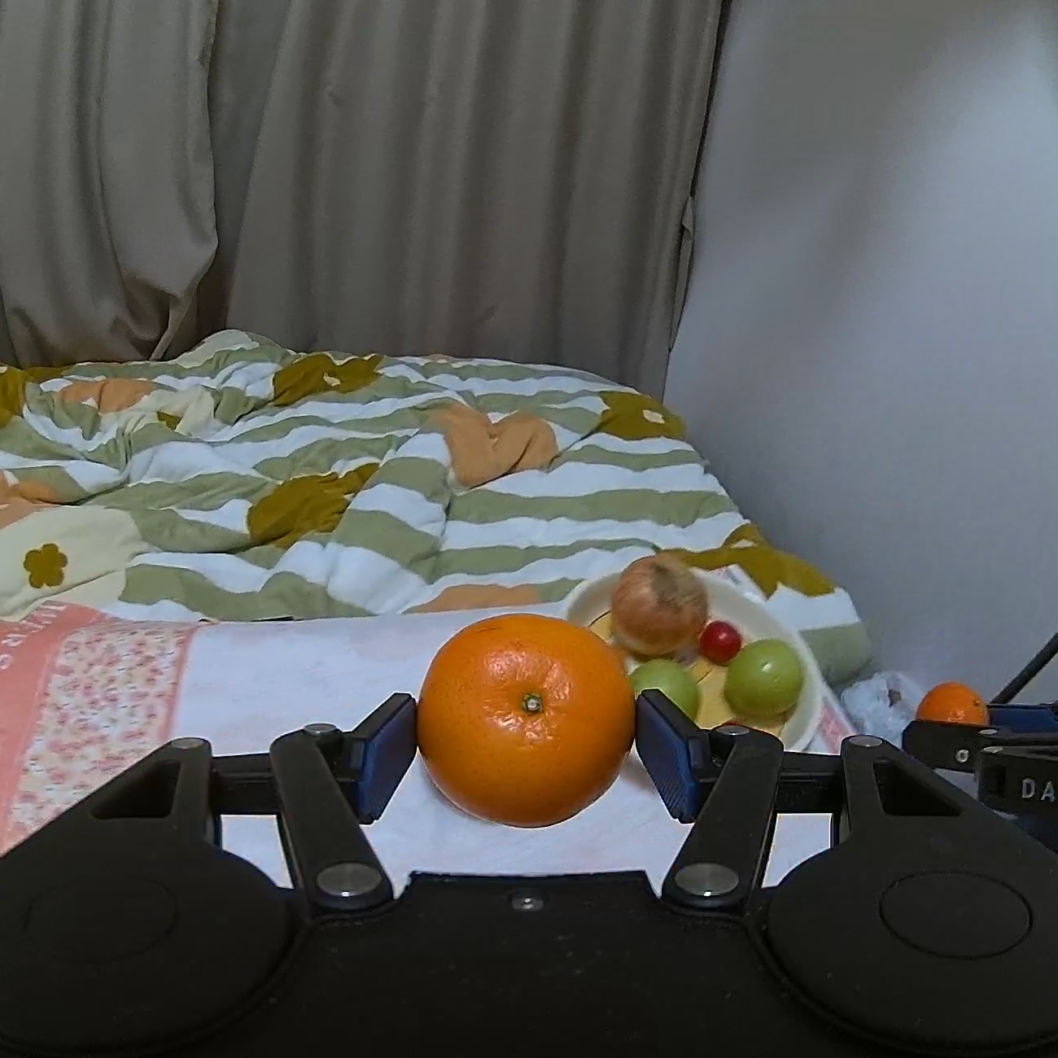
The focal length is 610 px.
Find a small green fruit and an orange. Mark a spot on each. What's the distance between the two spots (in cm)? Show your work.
Small green fruit: pixel (661, 674), depth ≈ 36.9 cm
Orange: pixel (526, 718), depth ≈ 13.4 cm
Difference in the image plane ≈ 8.9 cm
Depth difference = 36.9 - 13.4 = 23.5 cm
Distance = sqrt(difference in the image plane^2 + depth difference^2) = sqrt(8.9^2 + 23.5^2) = 25.1 cm
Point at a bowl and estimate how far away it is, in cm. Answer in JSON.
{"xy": [589, 601], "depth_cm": 45.1}
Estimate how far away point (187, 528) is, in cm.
72.9
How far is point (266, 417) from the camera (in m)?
1.006
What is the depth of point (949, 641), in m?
0.727
